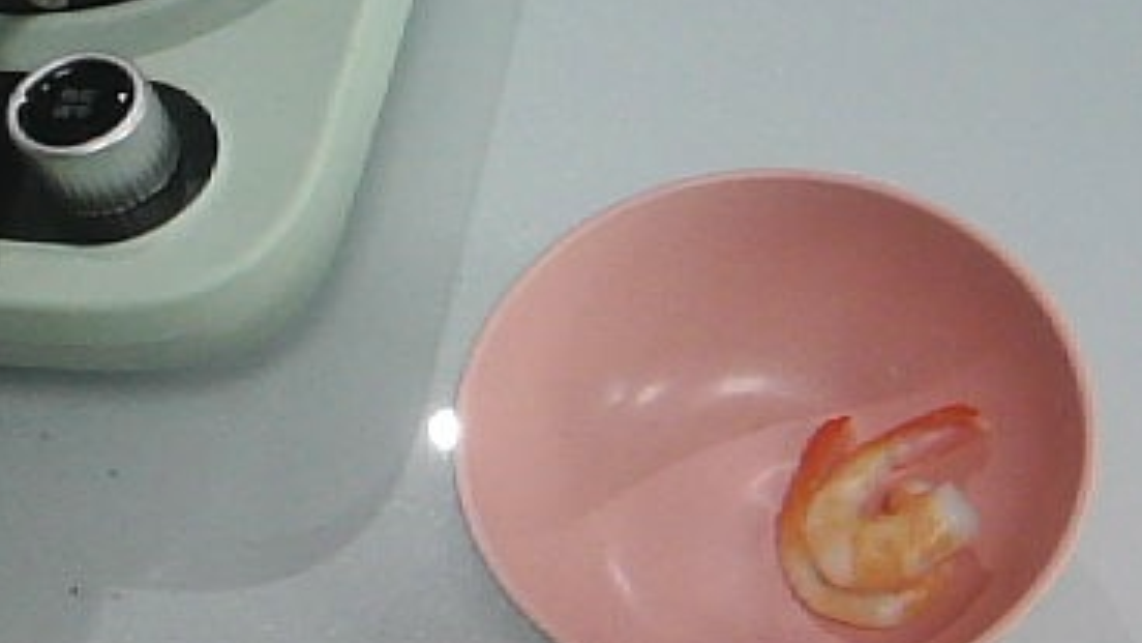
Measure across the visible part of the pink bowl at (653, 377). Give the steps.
Physical size ≈ 13.1 cm
Edge pixels: (460, 447), (1090, 447)
Apparent size = 1090 − 460 = 630 px
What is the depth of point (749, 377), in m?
0.378
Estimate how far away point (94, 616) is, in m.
0.371
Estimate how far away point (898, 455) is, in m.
0.359
